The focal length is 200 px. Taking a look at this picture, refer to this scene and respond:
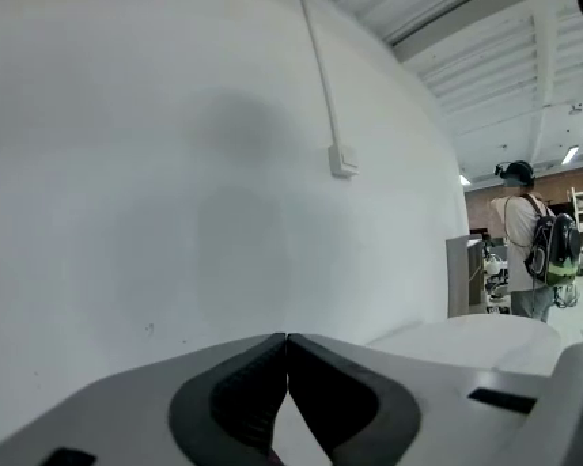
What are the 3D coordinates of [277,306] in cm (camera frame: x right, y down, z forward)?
(-3.0, 16.6, 44.5)

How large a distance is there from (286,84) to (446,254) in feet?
4.444

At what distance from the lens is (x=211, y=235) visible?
376 millimetres

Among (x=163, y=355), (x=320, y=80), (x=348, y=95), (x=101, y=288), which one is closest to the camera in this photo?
(x=101, y=288)

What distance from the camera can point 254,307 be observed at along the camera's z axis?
413 millimetres

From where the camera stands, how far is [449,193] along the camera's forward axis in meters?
1.368

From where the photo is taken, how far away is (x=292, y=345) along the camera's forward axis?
0.316ft

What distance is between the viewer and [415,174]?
0.961 metres

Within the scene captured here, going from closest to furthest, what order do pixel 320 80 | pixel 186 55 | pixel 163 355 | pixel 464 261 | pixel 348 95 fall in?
pixel 163 355, pixel 186 55, pixel 320 80, pixel 348 95, pixel 464 261

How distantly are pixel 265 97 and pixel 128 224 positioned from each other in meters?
0.441

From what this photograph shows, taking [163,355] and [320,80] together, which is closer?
[163,355]

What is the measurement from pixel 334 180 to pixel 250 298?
15.85 inches

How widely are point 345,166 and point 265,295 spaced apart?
40.5 cm

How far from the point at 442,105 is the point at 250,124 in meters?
2.598

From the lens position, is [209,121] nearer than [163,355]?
No

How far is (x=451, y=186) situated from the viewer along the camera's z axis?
145.5 cm

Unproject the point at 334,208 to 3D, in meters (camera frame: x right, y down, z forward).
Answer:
(0.124, -0.070, 0.574)

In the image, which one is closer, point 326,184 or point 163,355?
point 163,355

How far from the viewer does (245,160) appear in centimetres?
42.9

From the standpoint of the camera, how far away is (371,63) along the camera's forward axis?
0.889 meters

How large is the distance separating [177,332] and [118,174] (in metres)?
0.302

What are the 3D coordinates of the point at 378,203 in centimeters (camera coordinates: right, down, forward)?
(31.6, -10.9, 71.2)

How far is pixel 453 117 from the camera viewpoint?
1.989 metres
